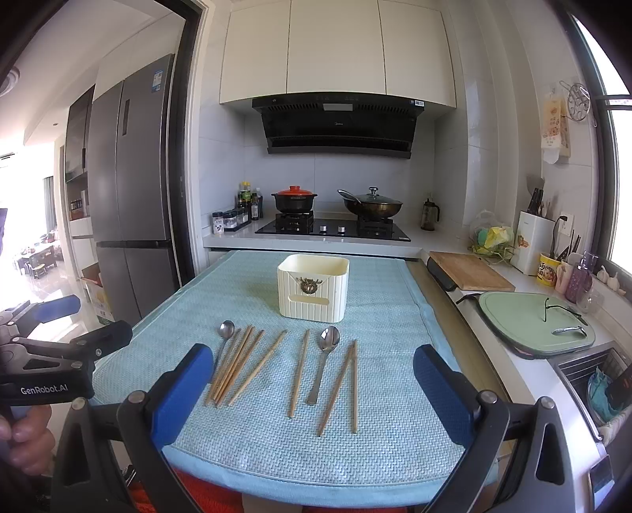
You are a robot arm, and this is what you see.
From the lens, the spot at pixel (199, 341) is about 49 centimeters away.
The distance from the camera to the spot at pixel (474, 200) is 92 centimeters.
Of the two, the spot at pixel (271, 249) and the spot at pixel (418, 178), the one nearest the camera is the spot at pixel (271, 249).
